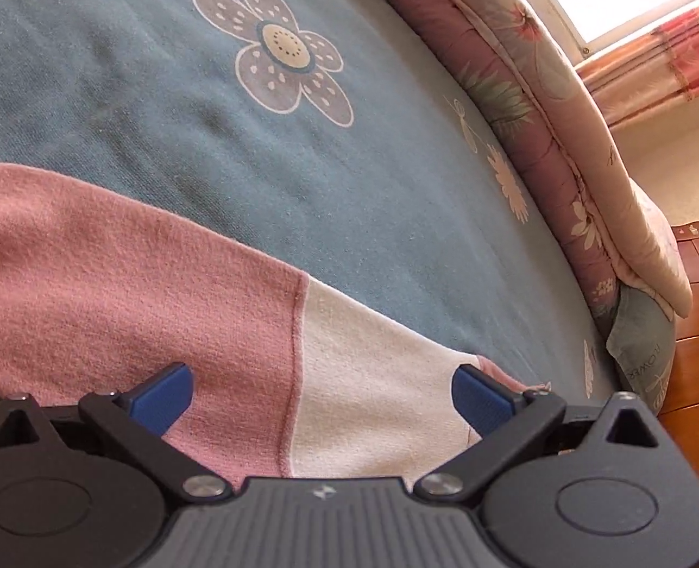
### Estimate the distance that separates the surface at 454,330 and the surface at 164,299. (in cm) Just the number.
24.4

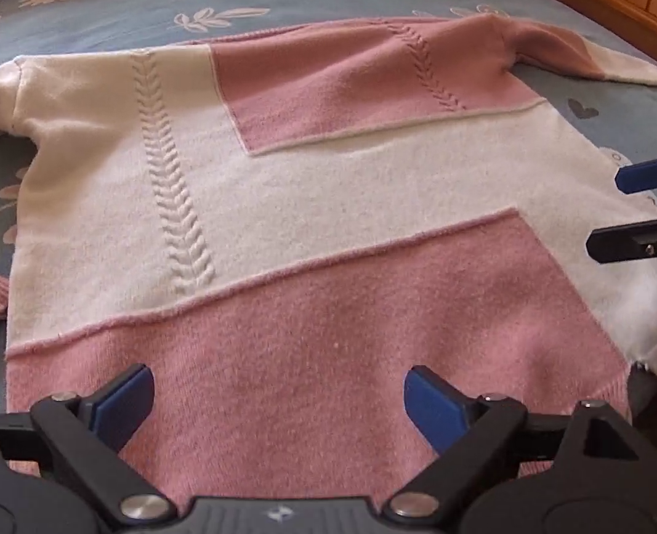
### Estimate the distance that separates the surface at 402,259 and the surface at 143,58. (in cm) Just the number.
25.4

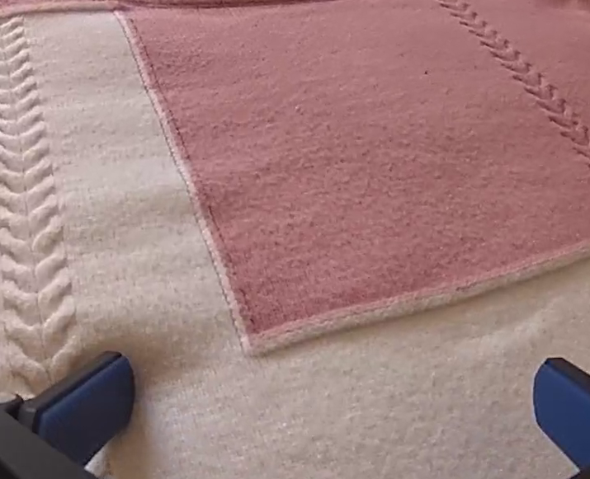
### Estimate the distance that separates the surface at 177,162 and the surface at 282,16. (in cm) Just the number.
11.9

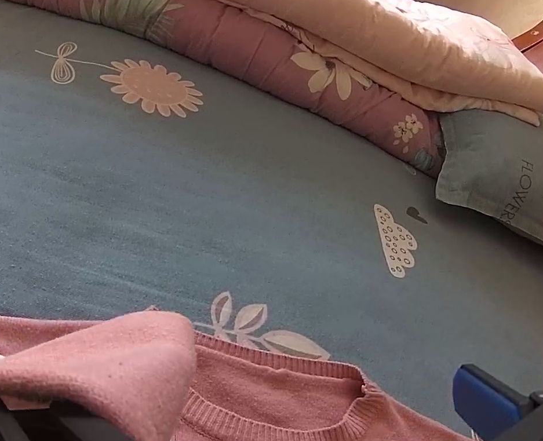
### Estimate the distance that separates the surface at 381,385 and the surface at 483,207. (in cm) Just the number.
43.7

